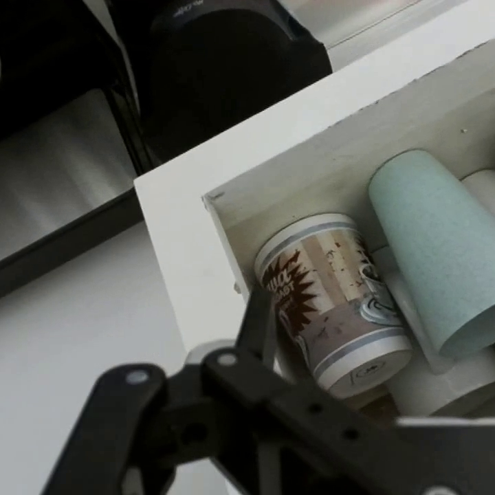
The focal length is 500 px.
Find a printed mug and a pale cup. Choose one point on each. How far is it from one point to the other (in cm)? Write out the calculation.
Printed mug: pixel (334, 295), depth ≈ 33.8 cm
Pale cup: pixel (458, 241), depth ≈ 30.3 cm
Difference across the image ≈ 8.2 cm
Depth difference = 33.8 - 30.3 = 3.5 cm
Total distance = sqrt(difference across the image^2 + depth difference^2) = sqrt(8.2^2 + 3.5^2) = 8.9 cm
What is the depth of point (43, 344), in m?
0.655
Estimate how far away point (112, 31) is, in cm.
68.5
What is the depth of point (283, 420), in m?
0.088
